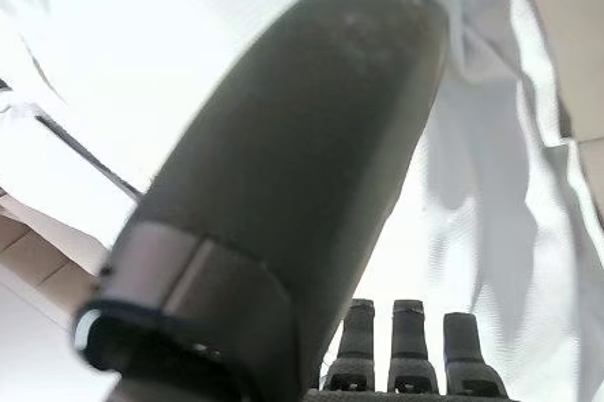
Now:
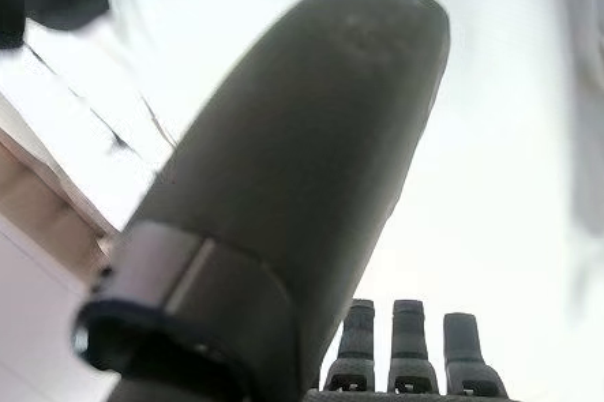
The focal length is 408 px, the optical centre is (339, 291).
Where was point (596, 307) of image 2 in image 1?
[458, 271]
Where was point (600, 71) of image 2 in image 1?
[463, 60]
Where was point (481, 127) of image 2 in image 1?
hidden
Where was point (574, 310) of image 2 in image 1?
[441, 273]
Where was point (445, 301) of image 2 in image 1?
hidden
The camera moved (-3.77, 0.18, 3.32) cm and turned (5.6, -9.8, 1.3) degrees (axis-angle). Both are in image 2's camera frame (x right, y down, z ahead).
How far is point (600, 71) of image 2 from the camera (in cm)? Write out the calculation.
Same point in image 1: (463, 60)
Lens distortion: small
Corrected for the turn = (463, 60) rotated by (-5.6, 9.8, -1.3) degrees = (530, 93)
Shift in x = 530 - 600 = -70 px
Pixels from centre = 530 - 339 = 191 px
Depth = (focal length · move right - pixels from centre · move ahead) / shift = (408 · (-3.77) - 191 · 3.32) / (-70) = (-1538.16 - 634.12) / (-70) = -2172.28 / (-70) = 31.0 cm
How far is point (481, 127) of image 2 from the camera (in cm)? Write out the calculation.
Same point in image 1: hidden, so can't triangulate
Depth ≈ 32.4 cm
